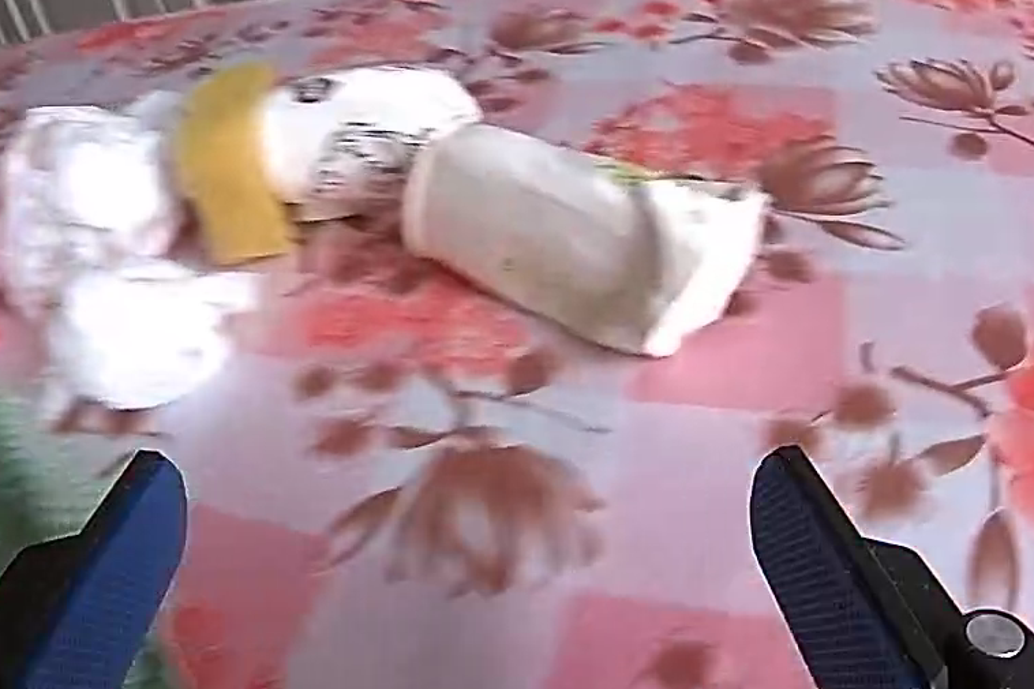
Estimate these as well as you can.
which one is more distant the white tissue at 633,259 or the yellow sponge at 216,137 The yellow sponge
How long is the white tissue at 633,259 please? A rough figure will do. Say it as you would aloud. Nine centimetres
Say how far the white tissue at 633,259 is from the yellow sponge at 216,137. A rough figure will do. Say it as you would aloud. Fourteen centimetres
